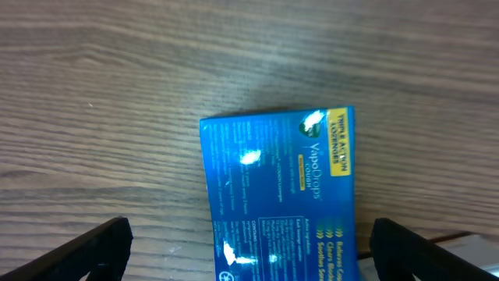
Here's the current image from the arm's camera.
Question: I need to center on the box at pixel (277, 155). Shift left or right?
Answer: Should be right.

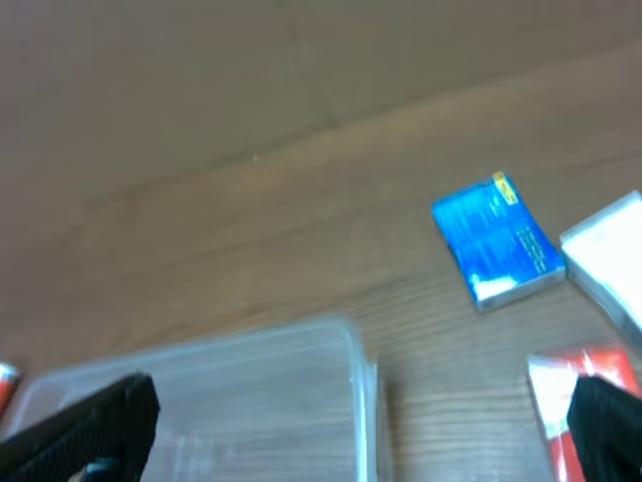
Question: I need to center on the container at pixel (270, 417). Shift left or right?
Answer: Should be left.

